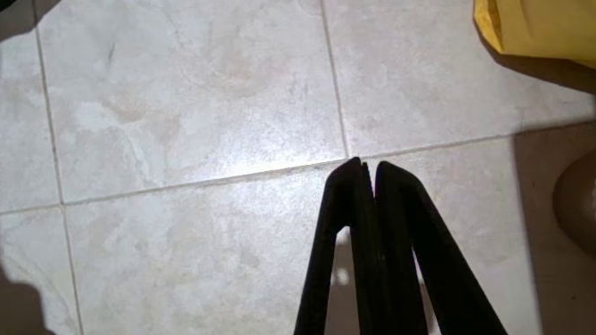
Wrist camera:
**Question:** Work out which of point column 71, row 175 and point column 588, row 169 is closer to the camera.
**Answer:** point column 588, row 169

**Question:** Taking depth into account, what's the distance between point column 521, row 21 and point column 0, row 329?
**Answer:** 23.8 in

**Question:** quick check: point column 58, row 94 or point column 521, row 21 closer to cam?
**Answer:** point column 521, row 21

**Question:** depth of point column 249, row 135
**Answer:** 24.1 in

